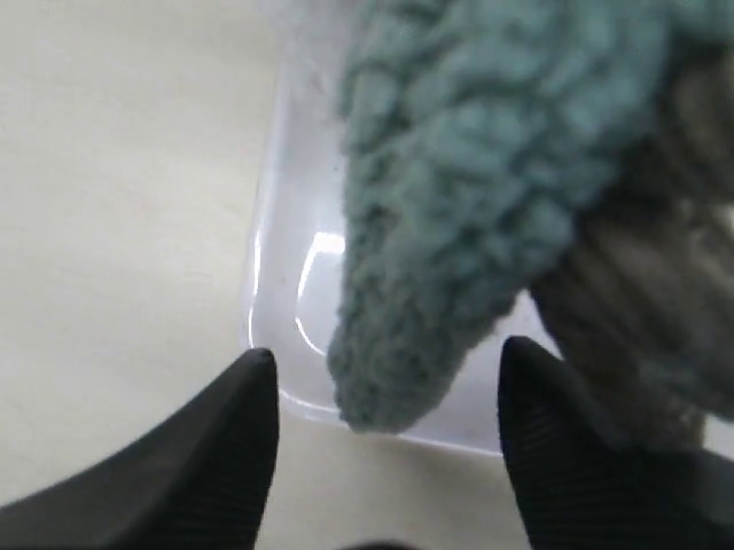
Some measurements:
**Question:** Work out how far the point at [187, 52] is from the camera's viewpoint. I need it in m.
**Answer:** The depth is 0.214 metres.

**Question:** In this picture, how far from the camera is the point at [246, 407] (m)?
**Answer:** It's 0.094 metres away.

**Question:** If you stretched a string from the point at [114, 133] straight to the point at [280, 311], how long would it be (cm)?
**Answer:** approx 9.5 centimetres

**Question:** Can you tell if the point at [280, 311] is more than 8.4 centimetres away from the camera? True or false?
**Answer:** true

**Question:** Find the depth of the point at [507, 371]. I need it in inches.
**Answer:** 4.3 inches.

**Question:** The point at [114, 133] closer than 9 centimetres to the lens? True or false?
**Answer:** false

